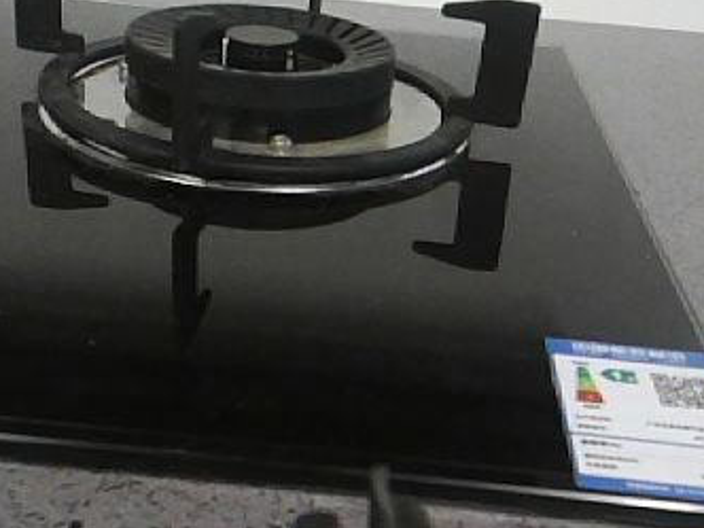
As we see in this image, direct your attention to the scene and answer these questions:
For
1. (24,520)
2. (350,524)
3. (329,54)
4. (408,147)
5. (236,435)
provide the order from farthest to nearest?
(329,54), (408,147), (236,435), (24,520), (350,524)

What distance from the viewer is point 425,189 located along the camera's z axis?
384mm

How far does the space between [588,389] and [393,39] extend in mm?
352

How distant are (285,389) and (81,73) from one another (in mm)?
238

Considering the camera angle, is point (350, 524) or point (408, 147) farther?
point (408, 147)

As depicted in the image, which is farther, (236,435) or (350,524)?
(236,435)

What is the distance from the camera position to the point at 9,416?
23.8 cm

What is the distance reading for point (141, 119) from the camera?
0.40m

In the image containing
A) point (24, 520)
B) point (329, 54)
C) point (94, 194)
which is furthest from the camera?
point (329, 54)

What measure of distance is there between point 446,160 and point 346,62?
5.8 centimetres

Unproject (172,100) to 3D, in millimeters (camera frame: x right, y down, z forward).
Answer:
(-66, -60, 389)

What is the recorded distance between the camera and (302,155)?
1.263ft

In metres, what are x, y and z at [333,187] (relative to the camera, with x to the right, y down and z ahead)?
(-0.006, -0.027, 0.371)

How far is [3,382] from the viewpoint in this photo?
9.81 inches

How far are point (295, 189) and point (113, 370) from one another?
0.416ft

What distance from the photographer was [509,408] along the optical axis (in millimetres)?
257

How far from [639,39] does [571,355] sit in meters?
0.43

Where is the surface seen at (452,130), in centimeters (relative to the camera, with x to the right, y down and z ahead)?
(4.0, -5.3, 41.8)

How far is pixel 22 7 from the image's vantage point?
0.45 meters

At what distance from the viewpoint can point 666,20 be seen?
0.70 metres

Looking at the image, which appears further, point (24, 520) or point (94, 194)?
point (94, 194)

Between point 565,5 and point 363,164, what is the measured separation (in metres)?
0.37

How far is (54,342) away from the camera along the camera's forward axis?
0.876 feet
